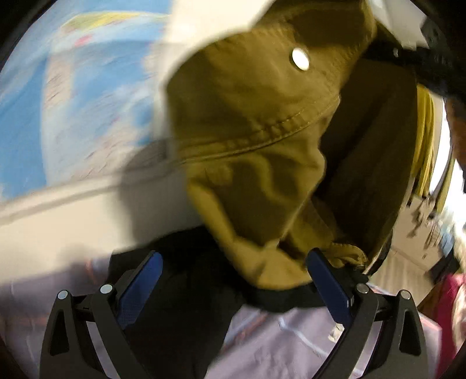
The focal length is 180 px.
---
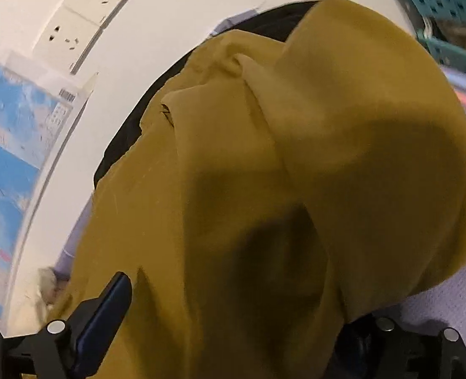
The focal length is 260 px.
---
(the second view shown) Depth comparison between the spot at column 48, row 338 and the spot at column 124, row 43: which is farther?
The spot at column 124, row 43.

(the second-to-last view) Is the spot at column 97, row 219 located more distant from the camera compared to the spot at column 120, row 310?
Yes.

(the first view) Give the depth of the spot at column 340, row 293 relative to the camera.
Approx. 6.5 cm.

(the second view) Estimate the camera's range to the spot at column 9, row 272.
Approx. 44.2 cm.

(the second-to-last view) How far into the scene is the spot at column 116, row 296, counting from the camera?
Approx. 6.0 cm.

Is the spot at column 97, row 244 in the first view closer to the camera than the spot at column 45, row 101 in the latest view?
Yes.

